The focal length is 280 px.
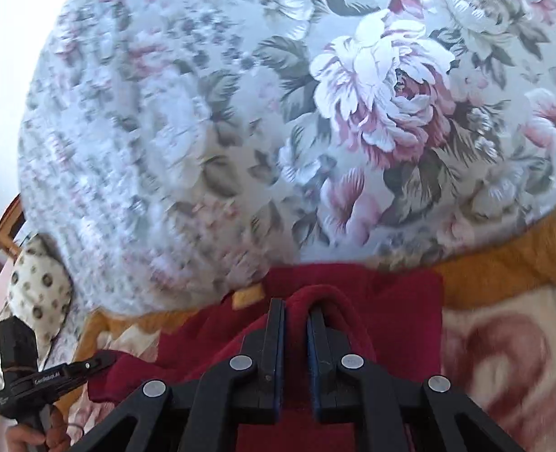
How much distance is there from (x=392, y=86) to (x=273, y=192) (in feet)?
0.484

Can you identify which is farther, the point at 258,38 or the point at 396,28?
the point at 258,38

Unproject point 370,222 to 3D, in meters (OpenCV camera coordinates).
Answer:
(0.082, -0.004, 0.240)

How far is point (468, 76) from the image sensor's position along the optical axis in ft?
0.498

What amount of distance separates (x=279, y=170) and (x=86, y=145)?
0.349m

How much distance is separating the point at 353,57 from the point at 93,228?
548mm

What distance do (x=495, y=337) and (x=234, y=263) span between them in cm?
28.6

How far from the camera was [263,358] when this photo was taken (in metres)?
0.077

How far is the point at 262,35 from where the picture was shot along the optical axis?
0.211 m

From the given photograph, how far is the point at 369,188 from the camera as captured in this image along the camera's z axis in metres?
0.227

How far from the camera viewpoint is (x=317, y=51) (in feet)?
0.661

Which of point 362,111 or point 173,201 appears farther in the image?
point 173,201

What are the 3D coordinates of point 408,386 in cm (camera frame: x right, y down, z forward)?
(3.7, 4.6, 6.4)

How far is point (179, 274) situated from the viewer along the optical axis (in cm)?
39.5

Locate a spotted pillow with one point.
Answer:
(36, 277)

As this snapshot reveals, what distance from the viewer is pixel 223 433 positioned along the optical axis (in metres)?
0.049

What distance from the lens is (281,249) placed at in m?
0.297

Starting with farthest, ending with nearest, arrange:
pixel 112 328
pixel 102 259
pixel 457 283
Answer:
pixel 112 328, pixel 102 259, pixel 457 283
